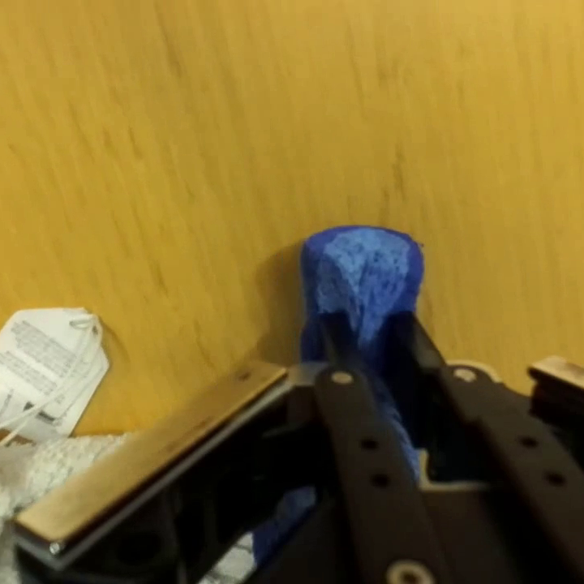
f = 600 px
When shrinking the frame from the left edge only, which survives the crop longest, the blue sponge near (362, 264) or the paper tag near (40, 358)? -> the blue sponge
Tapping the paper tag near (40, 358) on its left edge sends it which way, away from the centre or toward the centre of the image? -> toward the centre
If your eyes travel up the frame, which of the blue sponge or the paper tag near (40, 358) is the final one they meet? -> the blue sponge
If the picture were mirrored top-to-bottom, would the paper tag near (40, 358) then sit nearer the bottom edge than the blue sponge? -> no
